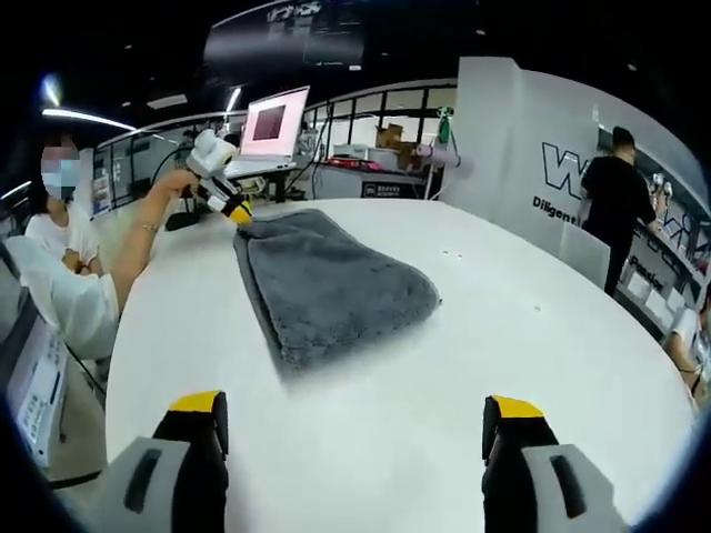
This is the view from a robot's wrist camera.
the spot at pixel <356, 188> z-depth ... 216 cm
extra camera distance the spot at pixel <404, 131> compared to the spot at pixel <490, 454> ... 326 cm
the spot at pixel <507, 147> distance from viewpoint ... 175 cm
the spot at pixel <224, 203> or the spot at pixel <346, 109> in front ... The spot at pixel <224, 203>
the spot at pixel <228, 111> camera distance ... 403 cm
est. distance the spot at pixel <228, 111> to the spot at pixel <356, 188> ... 512 cm
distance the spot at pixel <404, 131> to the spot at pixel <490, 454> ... 431 cm
